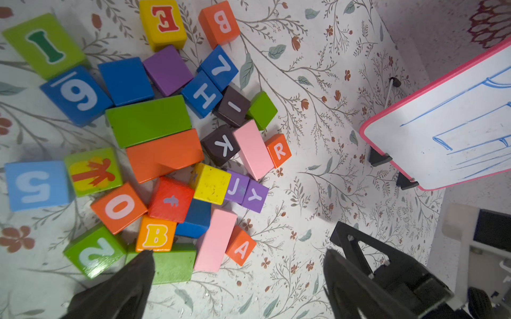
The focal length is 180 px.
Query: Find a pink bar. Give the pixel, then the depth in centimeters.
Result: [214, 240], 18.4cm
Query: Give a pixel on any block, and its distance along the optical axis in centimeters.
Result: [241, 245], 20.1cm
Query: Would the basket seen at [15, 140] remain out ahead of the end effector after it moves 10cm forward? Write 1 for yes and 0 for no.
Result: Not in this picture.
